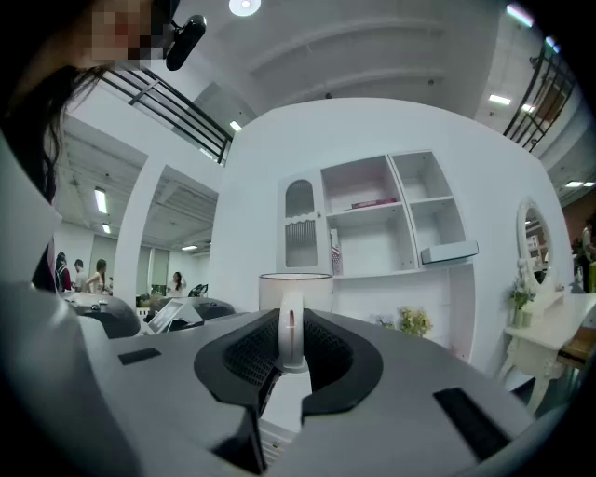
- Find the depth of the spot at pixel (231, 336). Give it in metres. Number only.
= 0.063
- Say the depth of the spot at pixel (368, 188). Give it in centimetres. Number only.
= 89.7
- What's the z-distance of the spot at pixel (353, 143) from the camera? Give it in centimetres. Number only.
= 100.3
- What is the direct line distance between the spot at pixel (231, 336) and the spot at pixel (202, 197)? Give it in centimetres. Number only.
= 265.4
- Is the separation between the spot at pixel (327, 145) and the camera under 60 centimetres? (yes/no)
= no
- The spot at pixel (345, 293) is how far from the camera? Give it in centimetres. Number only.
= 82.3
